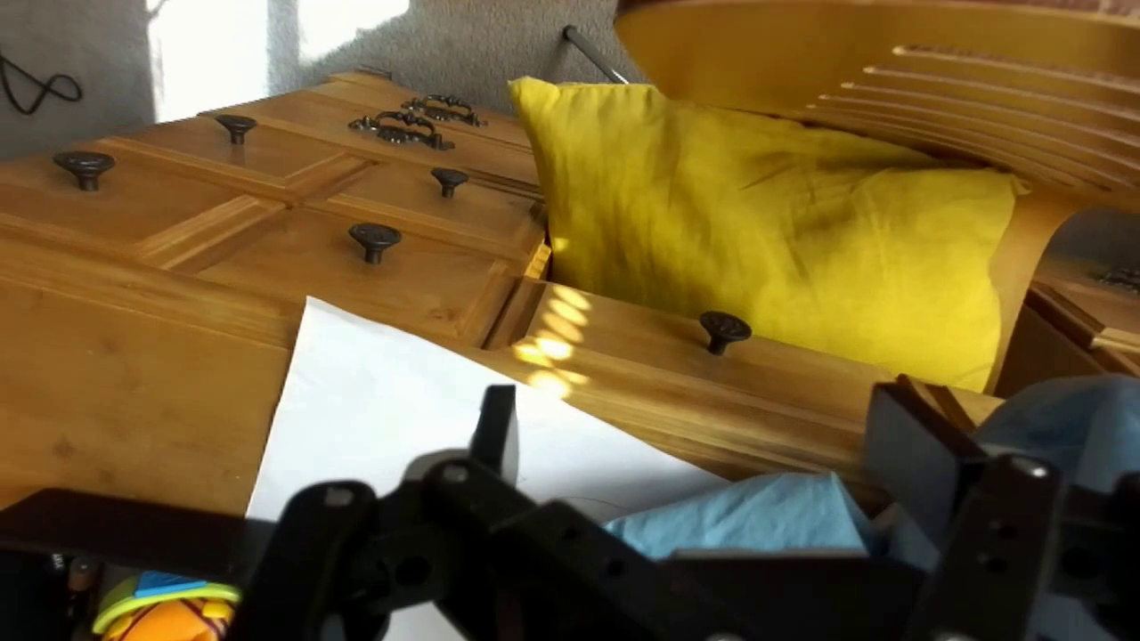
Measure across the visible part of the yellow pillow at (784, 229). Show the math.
Actual size ≈ 35.6 cm
Endpoints: (537, 165), (989, 283)
Size in the image = sqrt((989 - 537)^2 + (283 - 165)^2) = 467 px
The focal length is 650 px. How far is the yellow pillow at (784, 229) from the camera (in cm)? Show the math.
Distance = focal length * actual size / size in the image = 650 * 35.6 / 467 = 49.6 cm
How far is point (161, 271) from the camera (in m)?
0.32
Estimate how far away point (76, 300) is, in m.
0.31
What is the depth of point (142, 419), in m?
0.34
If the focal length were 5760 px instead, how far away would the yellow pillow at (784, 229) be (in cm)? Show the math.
Distance = focal length * actual size / size in the image = 5760 * 35.6 / 467 = 439.1 cm
